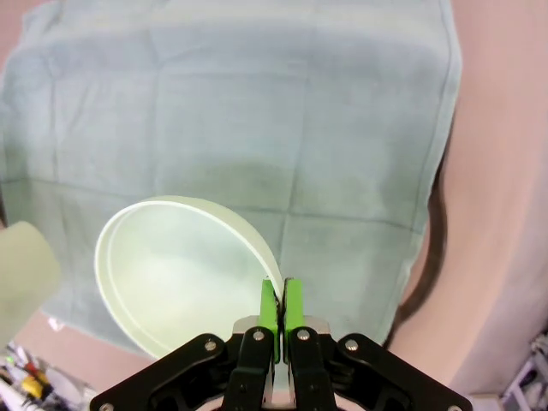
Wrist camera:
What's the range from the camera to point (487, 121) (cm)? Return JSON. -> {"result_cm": 18.9}
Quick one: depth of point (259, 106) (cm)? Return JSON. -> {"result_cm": 20.5}
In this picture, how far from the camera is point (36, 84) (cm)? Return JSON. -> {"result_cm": 21.8}
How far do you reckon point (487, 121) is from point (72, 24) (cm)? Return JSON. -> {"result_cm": 35.1}
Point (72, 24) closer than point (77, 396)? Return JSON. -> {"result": true}
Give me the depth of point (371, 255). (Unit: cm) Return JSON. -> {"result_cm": 22.6}
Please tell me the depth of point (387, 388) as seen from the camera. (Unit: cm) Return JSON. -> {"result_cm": 8.2}
